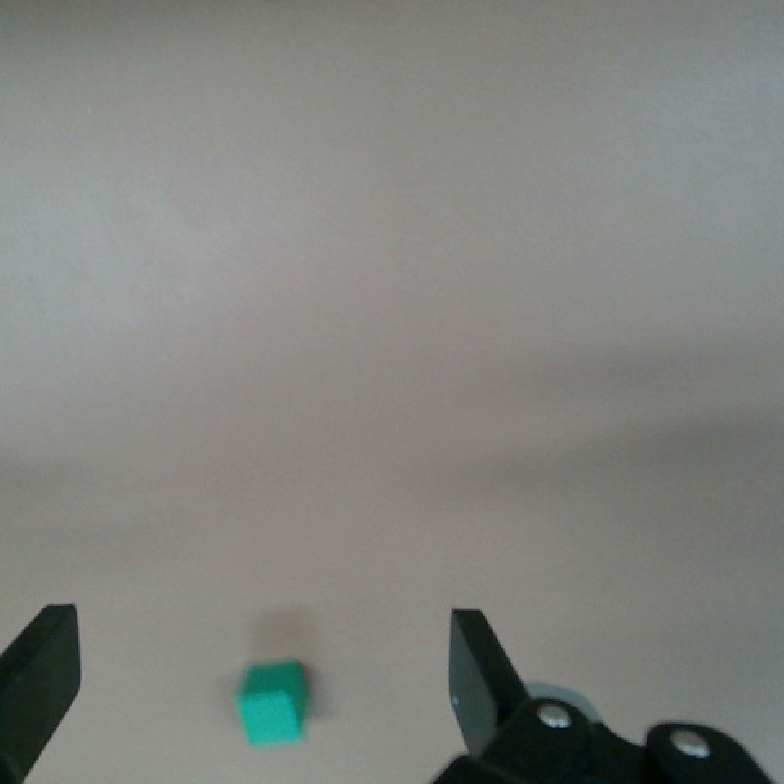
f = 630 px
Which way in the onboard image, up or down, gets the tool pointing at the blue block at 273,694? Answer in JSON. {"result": "down"}
